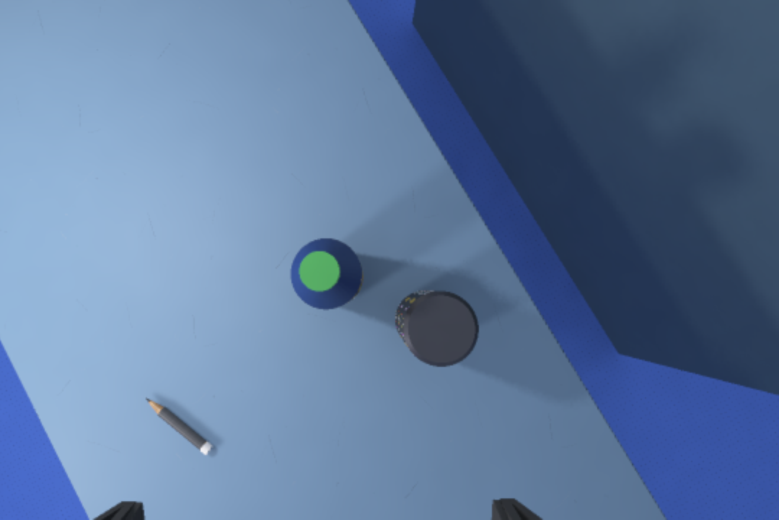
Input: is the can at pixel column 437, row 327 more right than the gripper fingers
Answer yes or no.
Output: yes
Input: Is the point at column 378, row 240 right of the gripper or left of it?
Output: right
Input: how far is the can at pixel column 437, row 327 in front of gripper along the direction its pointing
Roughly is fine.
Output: around 279 mm
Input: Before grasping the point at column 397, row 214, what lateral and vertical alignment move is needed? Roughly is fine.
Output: 59 mm to the right and 23 mm up
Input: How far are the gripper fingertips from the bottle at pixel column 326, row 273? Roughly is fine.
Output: around 237 mm
